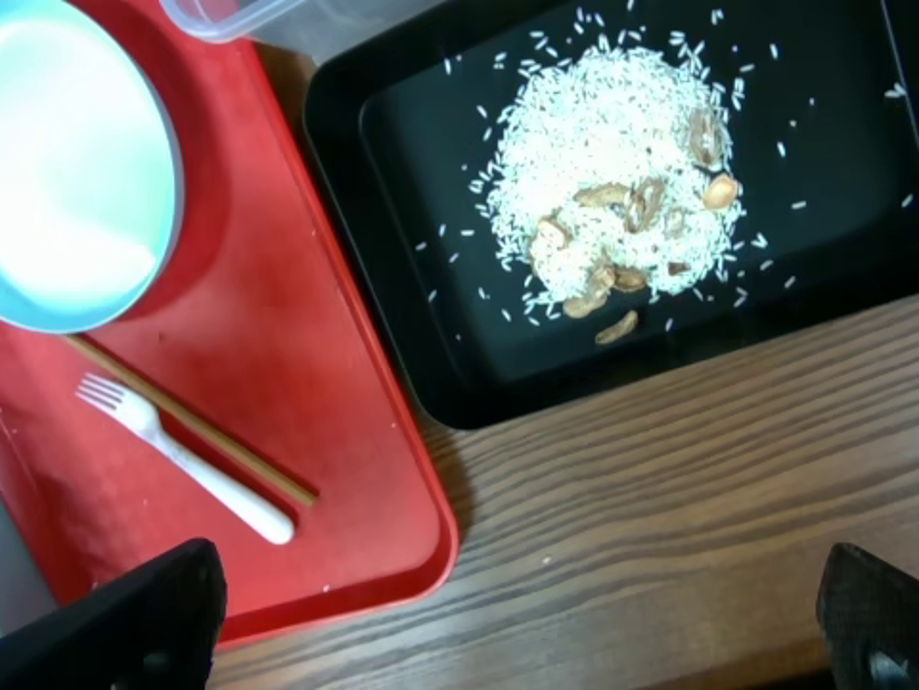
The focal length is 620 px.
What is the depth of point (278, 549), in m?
0.394
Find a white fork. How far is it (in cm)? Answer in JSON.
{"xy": [98, 391], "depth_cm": 38.8}
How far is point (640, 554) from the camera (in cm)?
35.3
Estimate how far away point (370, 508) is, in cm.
37.5
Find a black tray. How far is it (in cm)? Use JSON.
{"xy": [881, 150], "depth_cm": 28.2}
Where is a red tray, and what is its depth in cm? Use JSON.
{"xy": [247, 336], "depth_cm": 36.2}
